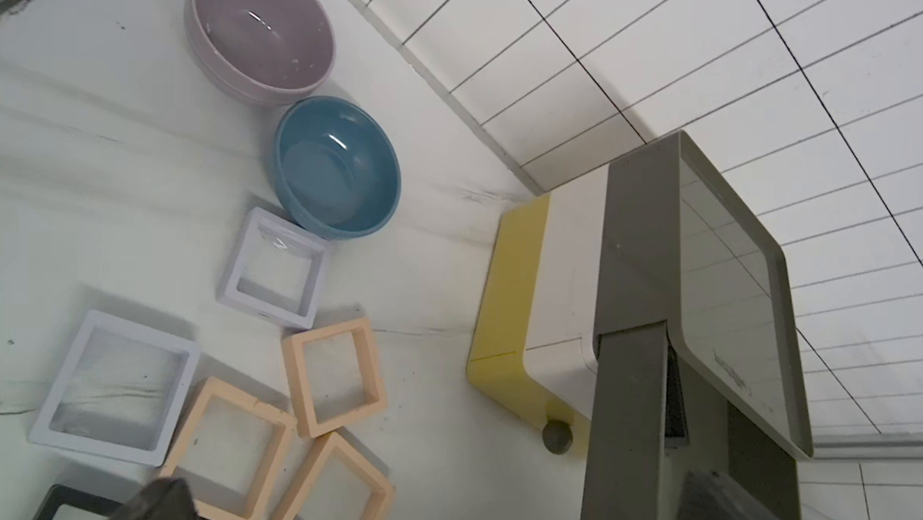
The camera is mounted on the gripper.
<question>fingers -> the lilac bowl at (261, 38): lateral, vertical, depth?</question>
<answer>Left 0.14 m, up 0.00 m, forward 0.40 m.</answer>
<question>What's the lateral misalignment of the blue bowl at (337, 172) relative to the jaws?</question>
<answer>Left 0.07 m.</answer>
<question>Is the blue bowl at (337, 172) beyond where the jaws end up after a 0.2 m advance along their pointing direction?</question>
<answer>Yep.</answer>
